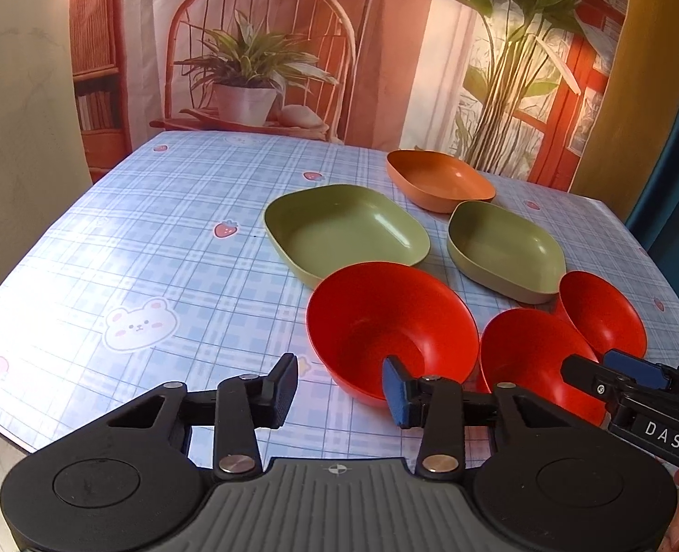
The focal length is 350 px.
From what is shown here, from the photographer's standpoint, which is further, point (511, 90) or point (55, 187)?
point (55, 187)

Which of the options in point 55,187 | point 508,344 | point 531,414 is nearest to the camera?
point 531,414

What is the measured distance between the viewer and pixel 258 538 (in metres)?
0.040

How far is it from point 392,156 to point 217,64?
1.356 feet

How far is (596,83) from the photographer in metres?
0.454

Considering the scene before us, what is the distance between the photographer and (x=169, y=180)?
41.7 cm

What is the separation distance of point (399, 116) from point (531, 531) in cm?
67.8

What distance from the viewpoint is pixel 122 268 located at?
29.1 centimetres

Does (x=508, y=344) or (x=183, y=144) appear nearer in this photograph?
(x=508, y=344)

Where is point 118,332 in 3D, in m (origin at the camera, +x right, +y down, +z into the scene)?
(-0.180, 0.046, 0.242)

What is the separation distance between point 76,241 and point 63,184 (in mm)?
790

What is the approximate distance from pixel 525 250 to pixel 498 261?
0.175ft

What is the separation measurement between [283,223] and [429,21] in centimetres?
46.0

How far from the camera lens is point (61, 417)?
0.583 ft

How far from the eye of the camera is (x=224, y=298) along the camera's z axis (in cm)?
28.4

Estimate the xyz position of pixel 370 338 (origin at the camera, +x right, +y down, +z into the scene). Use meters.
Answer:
(0.022, 0.045, 0.253)

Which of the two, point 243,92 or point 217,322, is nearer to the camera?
point 217,322

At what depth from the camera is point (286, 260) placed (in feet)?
0.953

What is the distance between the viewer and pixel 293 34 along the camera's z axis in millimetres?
518

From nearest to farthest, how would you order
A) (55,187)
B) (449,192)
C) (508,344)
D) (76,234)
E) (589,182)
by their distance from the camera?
1. (508,344)
2. (76,234)
3. (449,192)
4. (589,182)
5. (55,187)

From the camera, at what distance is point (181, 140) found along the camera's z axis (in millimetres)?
523

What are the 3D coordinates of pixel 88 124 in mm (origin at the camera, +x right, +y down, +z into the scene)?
(-660, -397, 673)

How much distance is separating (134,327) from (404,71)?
0.583m
